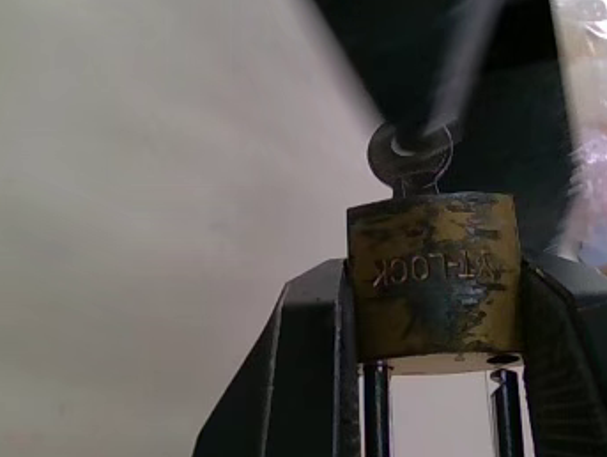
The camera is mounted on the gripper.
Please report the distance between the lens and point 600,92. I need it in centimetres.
45.5
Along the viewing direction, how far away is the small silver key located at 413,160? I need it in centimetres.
10.2
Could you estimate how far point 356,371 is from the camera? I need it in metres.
0.081
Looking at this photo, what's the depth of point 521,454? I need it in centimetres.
8.7
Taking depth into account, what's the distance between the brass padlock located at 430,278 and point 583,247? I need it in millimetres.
347
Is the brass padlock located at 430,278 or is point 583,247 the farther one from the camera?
point 583,247
